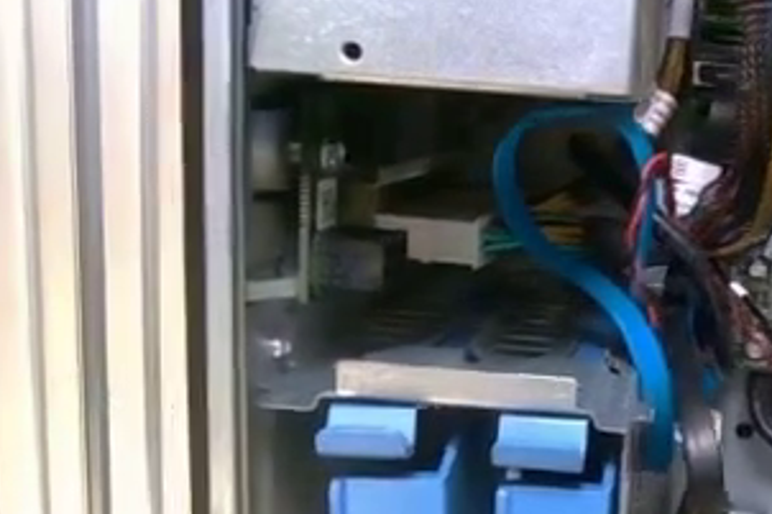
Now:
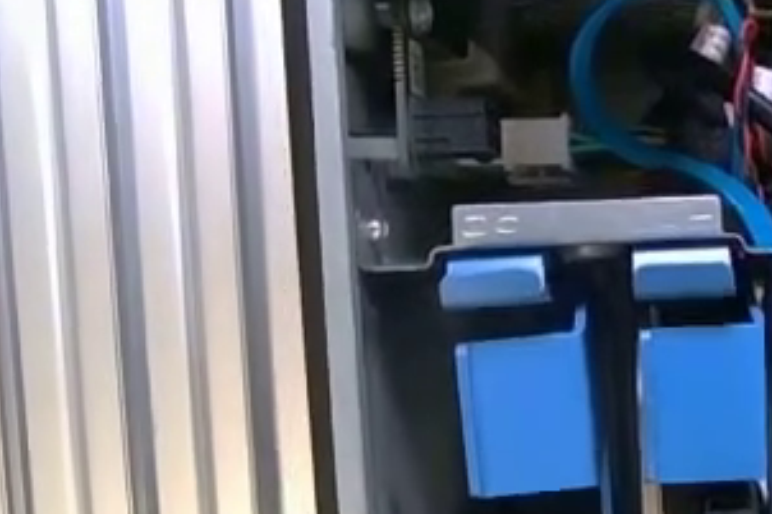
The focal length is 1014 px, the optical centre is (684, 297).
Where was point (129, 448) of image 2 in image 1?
[82, 407]
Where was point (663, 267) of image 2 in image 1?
[522, 436]
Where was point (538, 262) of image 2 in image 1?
[411, 415]
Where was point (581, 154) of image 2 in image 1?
[494, 250]
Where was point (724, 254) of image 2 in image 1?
[581, 425]
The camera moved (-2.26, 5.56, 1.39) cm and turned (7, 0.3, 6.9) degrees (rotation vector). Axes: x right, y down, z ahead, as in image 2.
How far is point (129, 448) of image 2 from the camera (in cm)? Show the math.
Same point in image 1: (82, 407)
Lens distortion: small
Corrected for the turn = (82, 407) rotated by (-7, -0.3, -6.9) degrees = (85, 610)
Disparity in y = 610 − 448 = 162 px
Pixels from centre = 610 − 297 = 313 px
Depth = (focal length × move down − pixels from centre × move ahead) ÷ disparity = (1014 × 5.56 − 313 × 1.39) ÷ 162 = (5637.84 − 435.07) ÷ 162 = 5202.77 ÷ 162 = 32.1 cm
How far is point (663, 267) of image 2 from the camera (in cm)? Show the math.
Same point in image 1: (522, 436)
Lens distortion: small
Corrected for the turn = (522, 436) rotated by (-7, -0.3, -6.9) degrees = (538, 584)
Disparity in y = 584 − 267 = 317 px
Pixels from centre = 584 − 297 = 287 px
Depth = (focal length × move down − pixels from centre × move ahead) ÷ disparity = (1014 × 5.56 − 287 × 1.39) ÷ 317 = (5637.84 − 398.93) ÷ 317 = 5238.91 ÷ 317 = 16.5 cm
